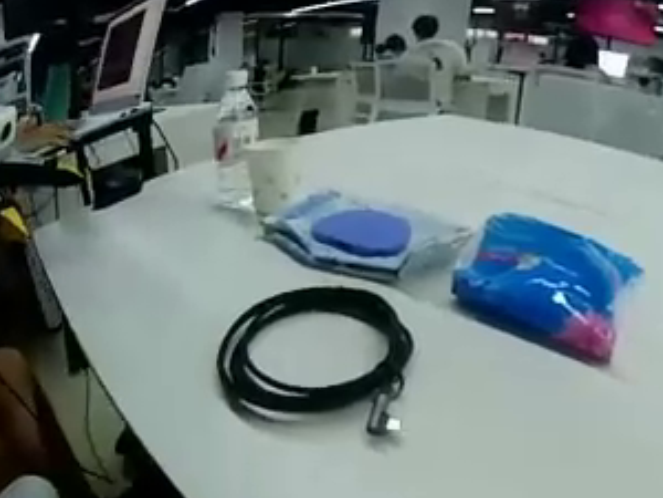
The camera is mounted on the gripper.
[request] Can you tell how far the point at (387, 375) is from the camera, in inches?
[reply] I'd say 10.5 in.
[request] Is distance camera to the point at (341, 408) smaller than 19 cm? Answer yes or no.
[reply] No.
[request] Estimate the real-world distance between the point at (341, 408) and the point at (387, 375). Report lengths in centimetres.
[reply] It comes to 3.4 cm.
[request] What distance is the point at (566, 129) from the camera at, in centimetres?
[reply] Depth: 131.2 cm.
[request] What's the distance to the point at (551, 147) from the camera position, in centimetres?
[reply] 91.2 cm, roughly.
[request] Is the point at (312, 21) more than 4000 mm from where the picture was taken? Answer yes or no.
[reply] Yes.
